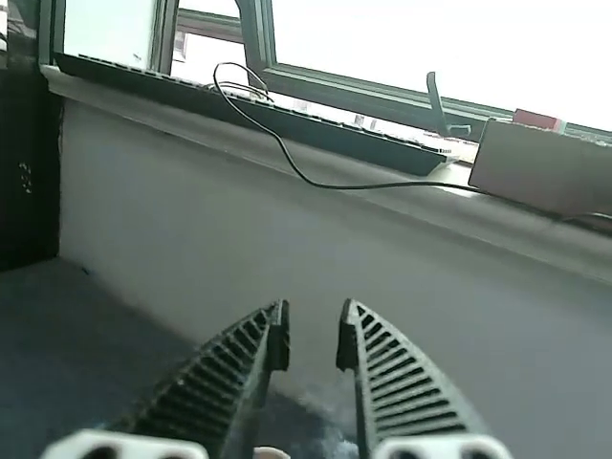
I want to know how far the point at x=5, y=238 is from the camera. 57.7 cm, roughly.
What distance is there between the point at x=40, y=284 and the point at x=13, y=131? I'd say 20.1 cm.
quick q: the point at x=13, y=131 farther from cam than the point at x=415, y=384? yes
